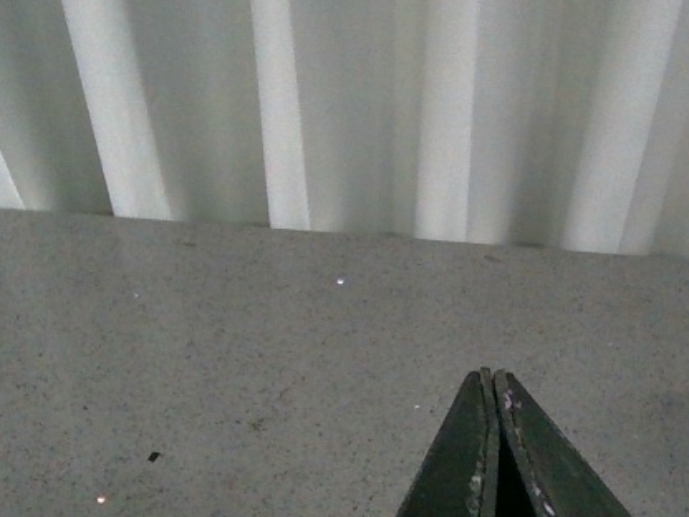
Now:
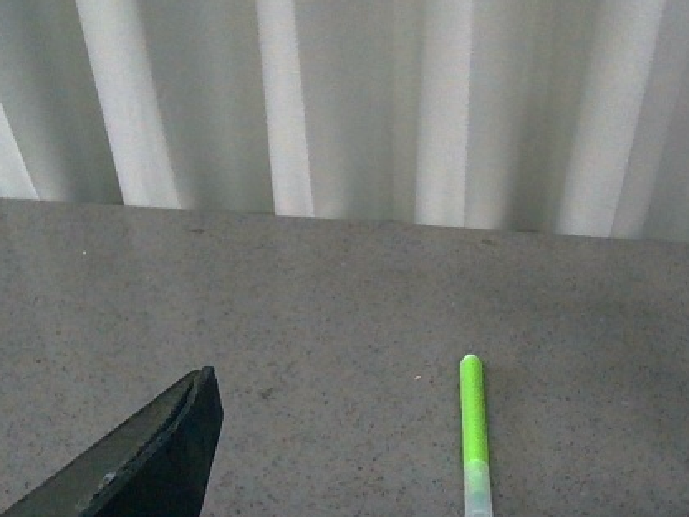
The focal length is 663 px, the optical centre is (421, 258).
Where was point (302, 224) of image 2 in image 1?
[298, 238]
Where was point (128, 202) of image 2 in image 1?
[117, 213]
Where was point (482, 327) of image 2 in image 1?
[485, 351]
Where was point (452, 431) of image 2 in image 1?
hidden
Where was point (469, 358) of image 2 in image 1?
hidden
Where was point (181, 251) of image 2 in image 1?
[171, 265]
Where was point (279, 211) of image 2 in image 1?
[274, 223]
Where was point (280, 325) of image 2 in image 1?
[273, 348]
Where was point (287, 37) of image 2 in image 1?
[283, 44]
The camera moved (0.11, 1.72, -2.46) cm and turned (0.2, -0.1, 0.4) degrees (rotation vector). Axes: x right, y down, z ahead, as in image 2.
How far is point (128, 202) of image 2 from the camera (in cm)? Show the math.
In image 1: (117, 213)
Lens distortion: small
Without the rotation = (117, 213) rotated by (-0.2, 0.1, -0.4) degrees = (118, 217)
Parallax in y = 217 - 202 = 15 px
Pixels from centre = 217 - 258 = -41 px
Depth = (focal length * move down - pixels from centre * move ahead) / parallax = (663 * 1.72 - (-41) * (-2.46)) / 15 = (1140.36 - 100.86) / 15 = 1039.5 / 15 = 69.3 cm
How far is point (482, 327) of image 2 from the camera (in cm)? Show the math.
In image 1: (485, 351)
Lens distortion: small
Without the rotation = (485, 351) rotated by (-0.2, 0.1, -0.4) degrees = (487, 353)
Parallax in y = 353 - 327 = 26 px
Pixels from centre = 353 - 258 = 95 px
Depth = (focal length * move down - pixels from centre * move ahead) / parallax = (663 * 1.72 - 95 * (-2.46)) / 26 = (1140.36 - (-233.7)) / 26 = 1374.06 / 26 = 52.8 cm
